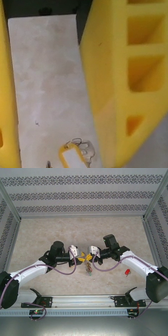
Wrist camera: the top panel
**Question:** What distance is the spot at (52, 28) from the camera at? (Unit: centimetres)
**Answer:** 41.4

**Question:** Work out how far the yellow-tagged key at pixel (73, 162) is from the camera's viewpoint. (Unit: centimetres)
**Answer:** 27.7

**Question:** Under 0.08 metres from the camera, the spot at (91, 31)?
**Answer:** no

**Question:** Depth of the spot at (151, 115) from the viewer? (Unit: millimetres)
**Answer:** 82

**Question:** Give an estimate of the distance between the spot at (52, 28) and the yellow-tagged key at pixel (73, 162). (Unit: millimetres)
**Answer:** 213

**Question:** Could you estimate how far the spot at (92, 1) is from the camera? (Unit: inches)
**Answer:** 4.1

